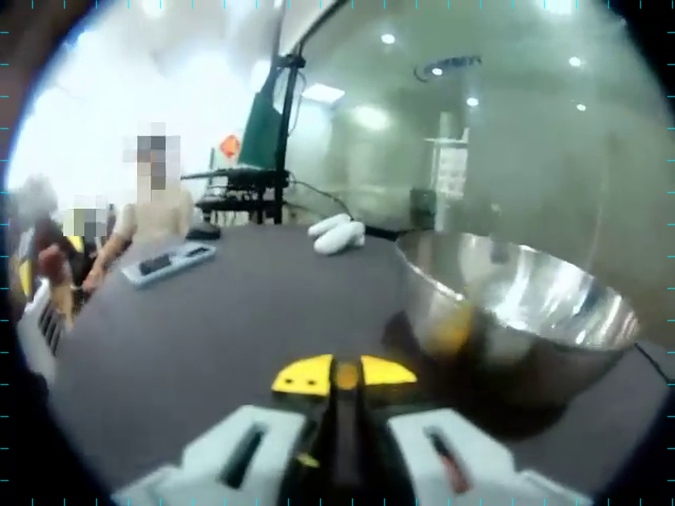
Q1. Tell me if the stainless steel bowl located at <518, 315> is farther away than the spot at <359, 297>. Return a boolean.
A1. False

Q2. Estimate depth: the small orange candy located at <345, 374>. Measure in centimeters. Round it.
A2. Roughly 11 centimeters from the viewpoint.

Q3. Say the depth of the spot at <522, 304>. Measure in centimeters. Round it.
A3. 15 centimeters, roughly.

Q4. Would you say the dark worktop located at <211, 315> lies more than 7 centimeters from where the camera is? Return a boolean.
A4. True

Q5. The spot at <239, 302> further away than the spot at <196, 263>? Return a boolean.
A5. False

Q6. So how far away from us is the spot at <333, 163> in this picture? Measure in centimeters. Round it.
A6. 98 centimeters, roughly.

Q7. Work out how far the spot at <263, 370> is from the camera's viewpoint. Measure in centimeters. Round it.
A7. I'd say 13 centimeters.

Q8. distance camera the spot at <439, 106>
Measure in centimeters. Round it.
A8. The camera is 47 centimeters from the spot at <439, 106>.

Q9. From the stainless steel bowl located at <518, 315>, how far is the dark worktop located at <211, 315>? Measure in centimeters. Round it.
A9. Roughly 28 centimeters in a straight line.

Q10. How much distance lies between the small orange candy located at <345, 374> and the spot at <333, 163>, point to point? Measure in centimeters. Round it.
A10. I get 101 centimeters.

